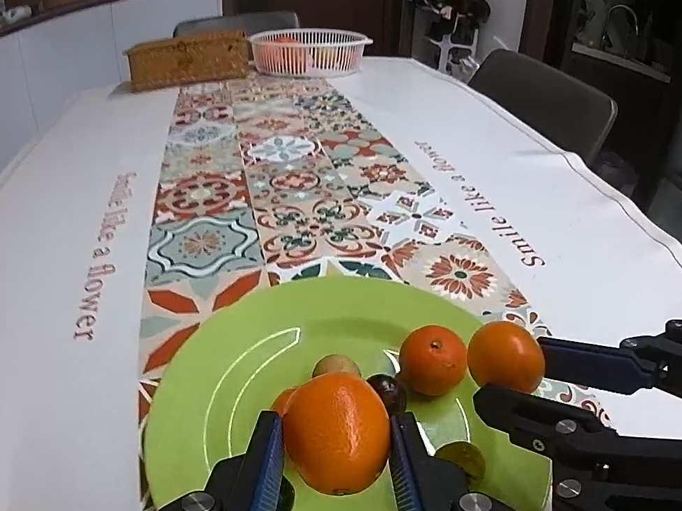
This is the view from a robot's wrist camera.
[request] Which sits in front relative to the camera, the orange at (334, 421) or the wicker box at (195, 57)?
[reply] The orange
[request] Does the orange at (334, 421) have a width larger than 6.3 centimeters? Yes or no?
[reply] No
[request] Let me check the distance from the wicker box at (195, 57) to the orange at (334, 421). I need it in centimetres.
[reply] 88.7 centimeters
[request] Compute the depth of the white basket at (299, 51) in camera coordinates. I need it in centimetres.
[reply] 76.3 centimeters
